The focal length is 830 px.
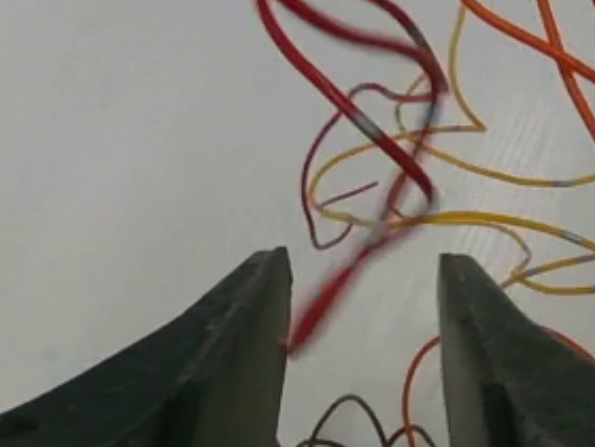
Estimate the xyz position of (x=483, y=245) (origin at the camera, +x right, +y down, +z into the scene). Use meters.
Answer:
(0.068, 0.008, 0.298)

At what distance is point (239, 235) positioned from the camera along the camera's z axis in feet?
1.041

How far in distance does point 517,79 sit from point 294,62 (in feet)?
0.300

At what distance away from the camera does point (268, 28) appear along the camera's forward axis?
0.351 m

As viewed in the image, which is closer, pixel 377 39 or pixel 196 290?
pixel 196 290

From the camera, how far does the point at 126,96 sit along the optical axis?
1.146ft

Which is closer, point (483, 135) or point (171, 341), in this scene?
point (171, 341)

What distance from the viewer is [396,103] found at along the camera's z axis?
32.7 centimetres

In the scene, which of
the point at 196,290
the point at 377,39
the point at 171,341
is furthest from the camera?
the point at 377,39

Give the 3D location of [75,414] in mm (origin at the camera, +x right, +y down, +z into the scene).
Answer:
(-21, 18, 82)

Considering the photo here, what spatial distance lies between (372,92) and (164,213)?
3.70 inches

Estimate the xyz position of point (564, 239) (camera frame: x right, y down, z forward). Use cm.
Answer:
(9.7, 0.6, 29.4)

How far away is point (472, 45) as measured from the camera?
33.1cm

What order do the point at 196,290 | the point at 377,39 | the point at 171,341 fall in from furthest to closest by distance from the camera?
the point at 377,39 → the point at 196,290 → the point at 171,341

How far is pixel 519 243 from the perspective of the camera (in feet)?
0.972

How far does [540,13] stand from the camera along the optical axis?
33.2cm

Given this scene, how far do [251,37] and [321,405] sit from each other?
156mm

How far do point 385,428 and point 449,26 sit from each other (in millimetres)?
164

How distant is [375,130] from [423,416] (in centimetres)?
11.1

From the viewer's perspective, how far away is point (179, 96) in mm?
345

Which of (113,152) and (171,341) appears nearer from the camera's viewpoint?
(171,341)

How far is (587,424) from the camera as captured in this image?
0.072 m

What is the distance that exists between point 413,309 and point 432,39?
11.5 centimetres
